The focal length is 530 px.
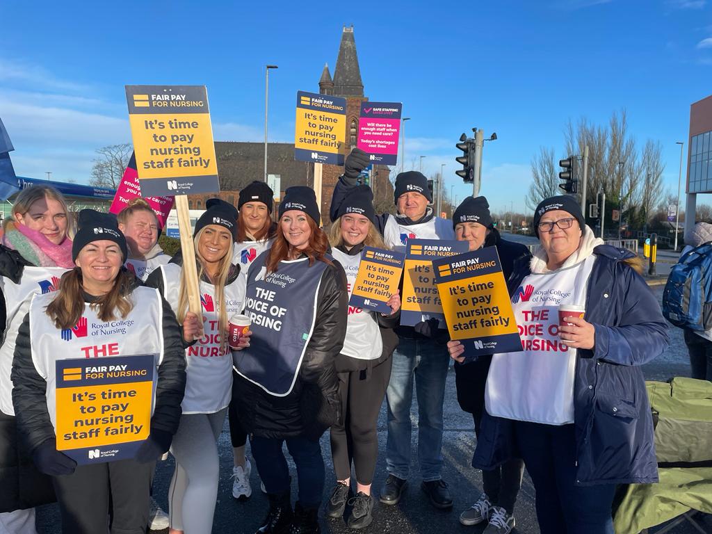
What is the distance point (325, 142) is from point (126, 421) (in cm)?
356

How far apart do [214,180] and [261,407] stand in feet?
4.63

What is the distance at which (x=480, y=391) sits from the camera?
3521 millimetres

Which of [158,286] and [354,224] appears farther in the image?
[354,224]

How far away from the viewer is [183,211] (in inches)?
114

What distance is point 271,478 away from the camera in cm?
344

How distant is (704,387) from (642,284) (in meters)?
1.30

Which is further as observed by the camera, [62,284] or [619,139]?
[619,139]

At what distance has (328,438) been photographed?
5117 mm

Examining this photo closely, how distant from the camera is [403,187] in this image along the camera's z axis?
4184 millimetres

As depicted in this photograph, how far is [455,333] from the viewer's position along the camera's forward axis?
3051 mm

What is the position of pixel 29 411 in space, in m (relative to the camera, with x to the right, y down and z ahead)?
(-1.48, 0.66, 2.41)

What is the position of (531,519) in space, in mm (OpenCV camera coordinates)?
(1229, 1765, 3717)

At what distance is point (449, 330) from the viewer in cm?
306

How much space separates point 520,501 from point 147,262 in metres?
3.41

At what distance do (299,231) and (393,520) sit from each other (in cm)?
213

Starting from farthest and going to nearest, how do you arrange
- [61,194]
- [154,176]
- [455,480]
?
1. [455,480]
2. [61,194]
3. [154,176]

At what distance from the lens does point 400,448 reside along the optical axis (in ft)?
13.3

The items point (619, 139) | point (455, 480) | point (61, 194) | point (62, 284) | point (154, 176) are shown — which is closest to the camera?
point (62, 284)

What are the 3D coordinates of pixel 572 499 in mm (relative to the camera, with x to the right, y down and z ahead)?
(1080, 1160, 2648)

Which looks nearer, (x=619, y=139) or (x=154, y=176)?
(x=154, y=176)

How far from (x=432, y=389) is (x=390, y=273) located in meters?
1.05

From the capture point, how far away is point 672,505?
9.31ft
